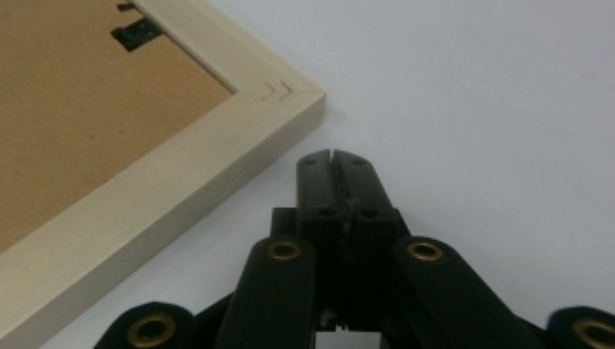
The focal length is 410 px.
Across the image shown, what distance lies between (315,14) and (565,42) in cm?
12.3

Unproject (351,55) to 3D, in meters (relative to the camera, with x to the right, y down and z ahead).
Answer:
(0.021, -0.056, 0.192)

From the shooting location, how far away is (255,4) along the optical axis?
0.681 feet

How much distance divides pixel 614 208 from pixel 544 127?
0.040 m

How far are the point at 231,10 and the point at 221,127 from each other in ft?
0.281

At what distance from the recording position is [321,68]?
0.612 feet

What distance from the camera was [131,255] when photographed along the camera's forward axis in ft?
0.424

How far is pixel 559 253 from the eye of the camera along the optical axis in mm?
147

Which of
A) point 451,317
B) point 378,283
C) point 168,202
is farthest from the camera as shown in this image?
point 168,202

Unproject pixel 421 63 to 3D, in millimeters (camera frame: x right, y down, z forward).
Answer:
(53, -52, 192)

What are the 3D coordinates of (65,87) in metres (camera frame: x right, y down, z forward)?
(-0.103, -0.037, 0.168)

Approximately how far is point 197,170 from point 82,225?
0.134ft

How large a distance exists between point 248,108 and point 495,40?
0.425 ft

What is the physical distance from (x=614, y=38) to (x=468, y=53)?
7.6cm

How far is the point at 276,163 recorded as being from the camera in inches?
6.30

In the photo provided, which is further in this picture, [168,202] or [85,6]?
[85,6]

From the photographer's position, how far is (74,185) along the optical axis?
0.453 ft

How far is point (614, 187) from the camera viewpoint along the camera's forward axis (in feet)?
0.532

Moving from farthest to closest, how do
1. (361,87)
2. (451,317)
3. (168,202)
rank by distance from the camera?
1. (361,87)
2. (168,202)
3. (451,317)

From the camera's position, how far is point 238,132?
149 millimetres

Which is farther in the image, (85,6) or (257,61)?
(85,6)

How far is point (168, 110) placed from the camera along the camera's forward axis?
164 millimetres

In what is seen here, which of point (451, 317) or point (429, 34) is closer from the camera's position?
point (451, 317)
